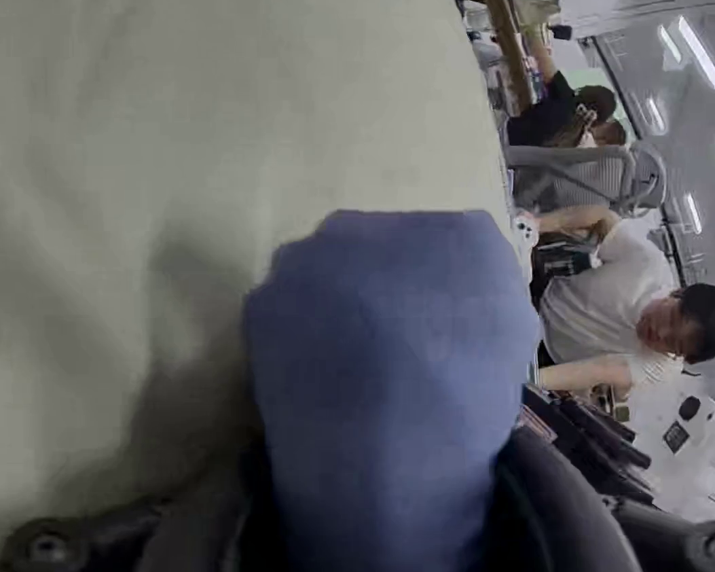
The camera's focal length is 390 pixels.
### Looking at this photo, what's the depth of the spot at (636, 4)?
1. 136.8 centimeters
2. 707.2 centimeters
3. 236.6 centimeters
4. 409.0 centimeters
4

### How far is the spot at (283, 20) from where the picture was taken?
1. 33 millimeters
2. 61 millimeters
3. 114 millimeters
3

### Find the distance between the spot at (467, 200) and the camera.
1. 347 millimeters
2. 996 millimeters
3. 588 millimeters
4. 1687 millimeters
1

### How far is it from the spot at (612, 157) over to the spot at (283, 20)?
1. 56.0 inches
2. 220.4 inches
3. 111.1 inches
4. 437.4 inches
1

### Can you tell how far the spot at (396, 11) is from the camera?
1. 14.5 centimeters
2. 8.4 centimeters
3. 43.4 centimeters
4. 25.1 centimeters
4

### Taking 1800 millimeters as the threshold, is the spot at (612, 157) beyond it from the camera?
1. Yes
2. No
2

